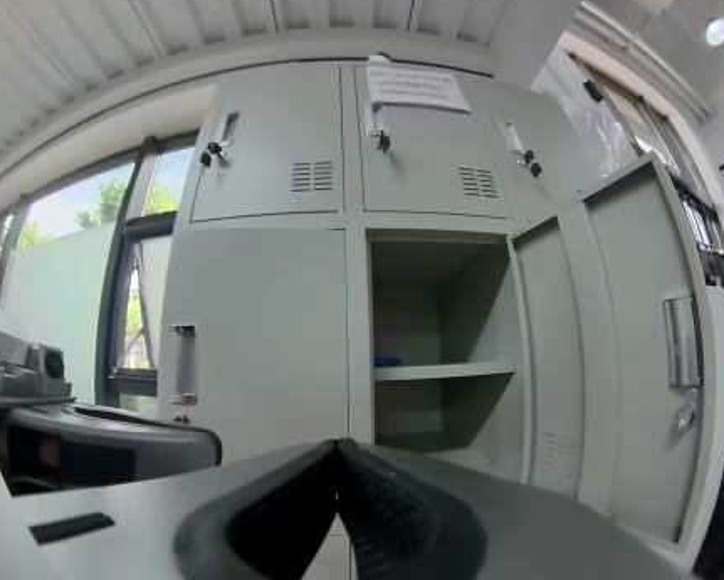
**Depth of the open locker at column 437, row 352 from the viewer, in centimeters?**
The open locker at column 437, row 352 sits about 74.6 centimeters away.

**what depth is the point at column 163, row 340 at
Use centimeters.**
The point at column 163, row 340 sits about 28.2 centimeters away.

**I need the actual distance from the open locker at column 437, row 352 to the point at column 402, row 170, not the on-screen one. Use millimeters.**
I get 535 millimeters.

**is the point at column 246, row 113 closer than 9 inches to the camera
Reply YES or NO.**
NO

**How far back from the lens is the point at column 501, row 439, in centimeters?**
Roughly 39.7 centimeters from the viewpoint.

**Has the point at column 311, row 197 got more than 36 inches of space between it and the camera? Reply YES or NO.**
NO

